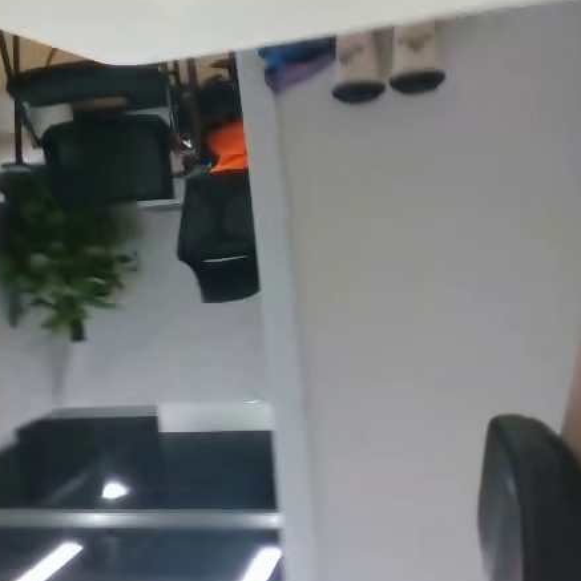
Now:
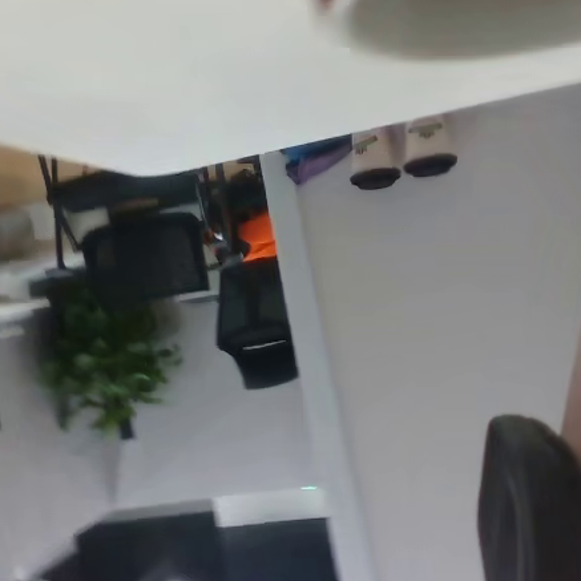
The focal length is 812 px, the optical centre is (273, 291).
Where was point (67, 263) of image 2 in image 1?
[26, 159]
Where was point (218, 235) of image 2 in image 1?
[187, 142]
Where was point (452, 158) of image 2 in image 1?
[441, 75]
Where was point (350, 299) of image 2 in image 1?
[320, 219]
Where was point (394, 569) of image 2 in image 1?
[341, 489]
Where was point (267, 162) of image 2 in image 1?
[244, 67]
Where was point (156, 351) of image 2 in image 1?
[114, 256]
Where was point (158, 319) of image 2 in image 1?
[119, 224]
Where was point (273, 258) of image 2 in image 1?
[243, 170]
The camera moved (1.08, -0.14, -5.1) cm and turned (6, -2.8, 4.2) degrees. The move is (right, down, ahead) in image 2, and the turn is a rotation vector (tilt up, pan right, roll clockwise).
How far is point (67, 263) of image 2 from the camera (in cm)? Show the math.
In image 1: (26, 159)
Lens distortion: small
With the camera's turn undone = (26, 159) rotated by (-6, 2.8, -4.2) degrees = (65, 263)
Disparity in x = 65 − 67 = -2 px, too small to triangulate
Estimated depth ≈ 311.3 cm
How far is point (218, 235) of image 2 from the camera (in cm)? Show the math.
In image 1: (187, 142)
Lens distortion: small
With the camera's turn undone = (187, 142) rotated by (-6, 2.8, -4.2) degrees = (220, 234)
Disparity in x = 220 − 218 = 2 px, too small to triangulate
Estimated depth ≈ 289.7 cm
